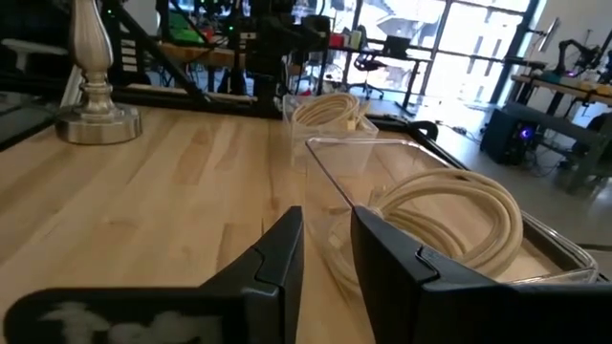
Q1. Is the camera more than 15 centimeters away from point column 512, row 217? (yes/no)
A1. Yes

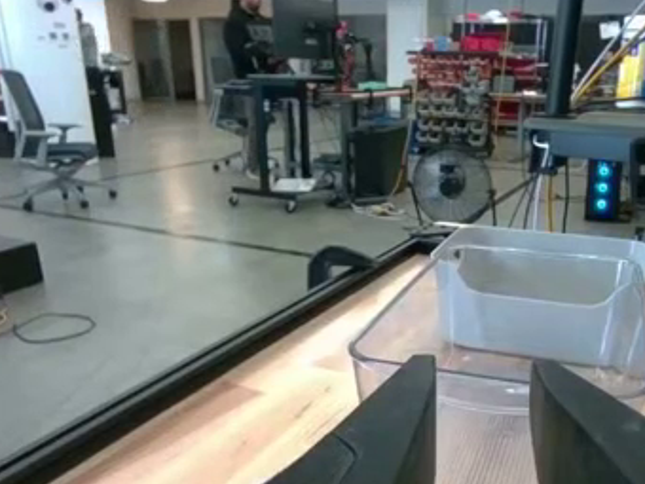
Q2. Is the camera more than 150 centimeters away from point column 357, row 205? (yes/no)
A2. Yes

